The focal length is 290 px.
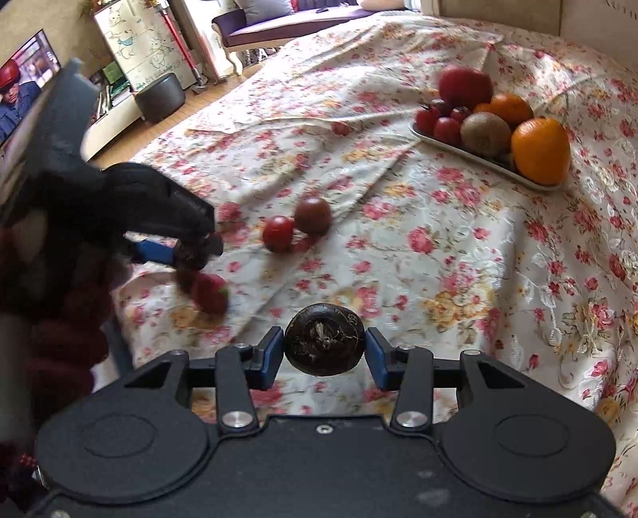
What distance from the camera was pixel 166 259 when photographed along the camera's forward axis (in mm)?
226

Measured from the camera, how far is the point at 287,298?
9.59 inches

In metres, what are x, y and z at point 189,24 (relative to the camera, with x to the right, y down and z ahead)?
(-1.149, -1.961, 1.689)

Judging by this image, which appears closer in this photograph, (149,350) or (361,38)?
(149,350)

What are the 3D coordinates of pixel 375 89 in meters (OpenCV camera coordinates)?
(0.072, -0.253, 0.386)

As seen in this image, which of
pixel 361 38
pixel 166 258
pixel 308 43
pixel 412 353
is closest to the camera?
pixel 412 353

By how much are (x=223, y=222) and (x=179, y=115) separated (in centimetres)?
210.9

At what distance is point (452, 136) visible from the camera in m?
0.28

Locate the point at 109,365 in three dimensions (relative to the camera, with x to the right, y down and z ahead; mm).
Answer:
(-265, 128, 273)

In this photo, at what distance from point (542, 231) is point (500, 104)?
150 mm

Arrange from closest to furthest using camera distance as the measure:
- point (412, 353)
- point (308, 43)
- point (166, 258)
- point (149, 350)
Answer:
point (412, 353), point (166, 258), point (149, 350), point (308, 43)

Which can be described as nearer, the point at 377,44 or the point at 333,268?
the point at 333,268

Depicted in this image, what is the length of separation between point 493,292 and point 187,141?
0.54 meters

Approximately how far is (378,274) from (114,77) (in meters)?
3.07

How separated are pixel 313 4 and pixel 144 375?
7.641ft

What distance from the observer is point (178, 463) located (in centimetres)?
3.9

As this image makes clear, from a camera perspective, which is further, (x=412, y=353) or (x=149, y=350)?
(x=149, y=350)

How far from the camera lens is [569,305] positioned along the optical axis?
17.4 cm

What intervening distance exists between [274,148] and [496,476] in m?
0.38

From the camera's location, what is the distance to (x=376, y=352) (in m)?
0.10

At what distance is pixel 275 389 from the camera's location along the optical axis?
0.20m

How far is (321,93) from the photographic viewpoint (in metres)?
0.43

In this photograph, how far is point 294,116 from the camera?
388 mm
